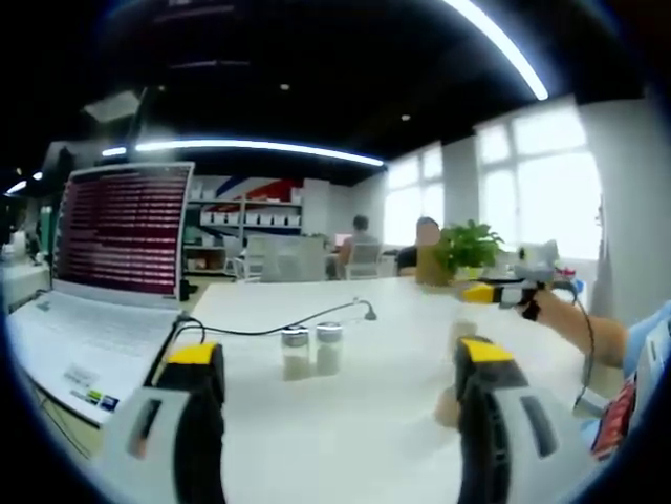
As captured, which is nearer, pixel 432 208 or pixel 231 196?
pixel 432 208

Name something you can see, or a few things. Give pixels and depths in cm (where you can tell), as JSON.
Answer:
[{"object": "white table", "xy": [346, 420], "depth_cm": 22.9}, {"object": "laptop", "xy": [100, 284]}]

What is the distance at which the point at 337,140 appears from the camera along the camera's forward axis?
363.4 cm

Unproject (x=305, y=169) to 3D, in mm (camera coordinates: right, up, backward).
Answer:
(-865, 1922, -4999)

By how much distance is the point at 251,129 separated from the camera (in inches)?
121.64

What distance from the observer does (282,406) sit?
0.809 feet

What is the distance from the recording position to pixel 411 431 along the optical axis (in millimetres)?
200

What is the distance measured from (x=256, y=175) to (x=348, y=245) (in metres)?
3.255

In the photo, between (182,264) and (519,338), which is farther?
(182,264)

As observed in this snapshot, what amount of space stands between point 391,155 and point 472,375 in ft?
14.934

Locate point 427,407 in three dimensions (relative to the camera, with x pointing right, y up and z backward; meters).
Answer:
(0.126, -0.232, -0.243)

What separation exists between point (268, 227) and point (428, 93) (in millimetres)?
4010

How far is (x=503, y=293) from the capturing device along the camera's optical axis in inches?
10.17

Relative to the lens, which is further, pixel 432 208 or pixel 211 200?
pixel 211 200

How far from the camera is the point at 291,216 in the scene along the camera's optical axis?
484.5 centimetres

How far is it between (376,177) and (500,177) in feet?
9.458

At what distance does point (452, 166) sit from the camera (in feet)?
9.047

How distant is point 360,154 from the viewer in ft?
13.407
